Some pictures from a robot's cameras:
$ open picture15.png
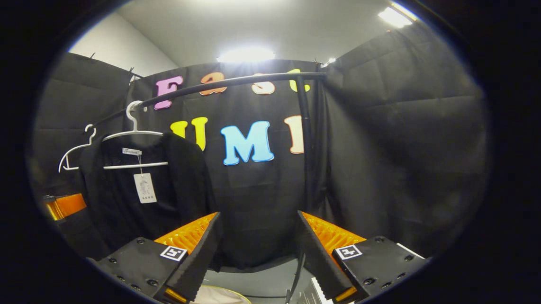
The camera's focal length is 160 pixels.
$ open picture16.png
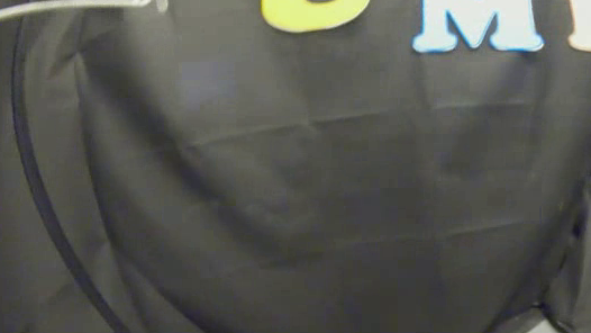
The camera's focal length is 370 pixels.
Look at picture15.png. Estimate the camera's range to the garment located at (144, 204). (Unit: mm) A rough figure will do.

about 309 mm

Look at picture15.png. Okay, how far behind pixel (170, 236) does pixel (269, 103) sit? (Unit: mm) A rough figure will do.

about 1066 mm

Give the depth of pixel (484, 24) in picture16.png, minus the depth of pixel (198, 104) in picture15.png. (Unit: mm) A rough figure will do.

-233 mm

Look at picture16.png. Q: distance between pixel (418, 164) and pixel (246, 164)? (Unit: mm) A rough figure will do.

about 474 mm

